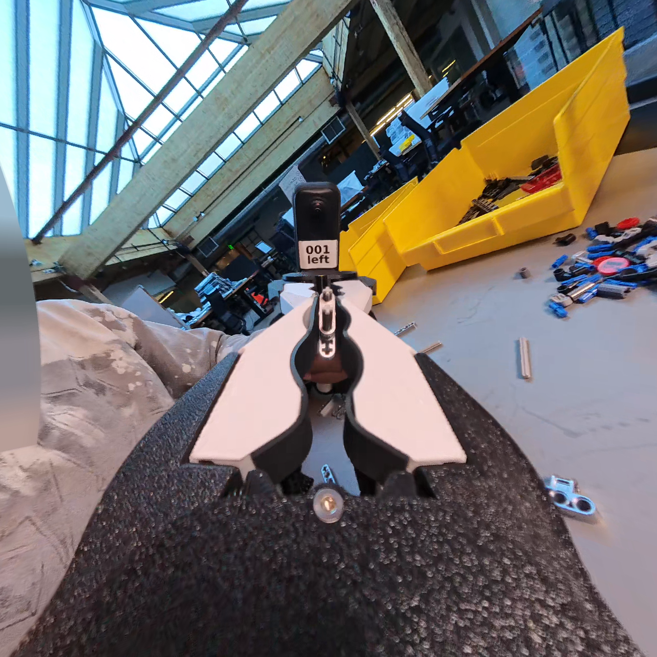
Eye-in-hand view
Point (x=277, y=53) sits 413.9 centimetres from the camera.
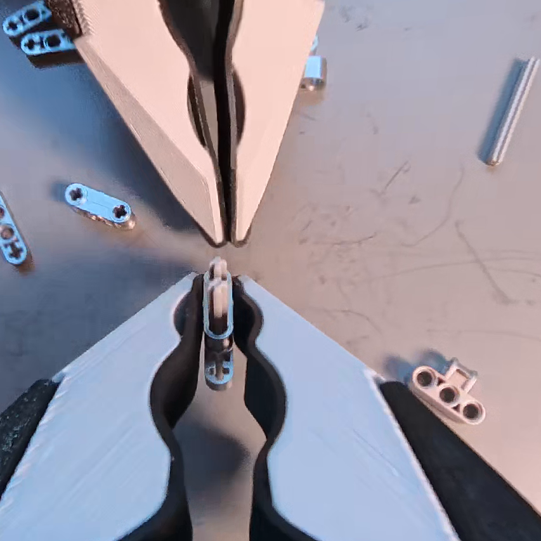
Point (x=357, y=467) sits 7.7 centimetres from the camera.
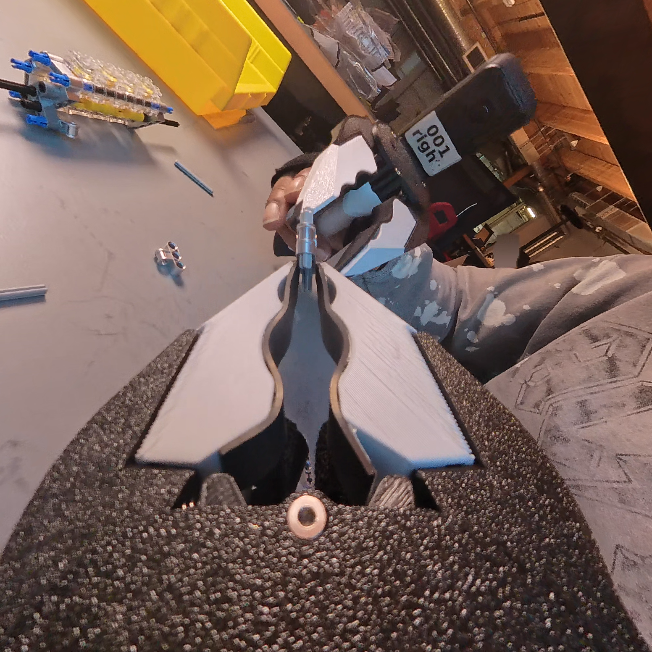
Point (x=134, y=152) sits 25.0 centimetres from the camera.
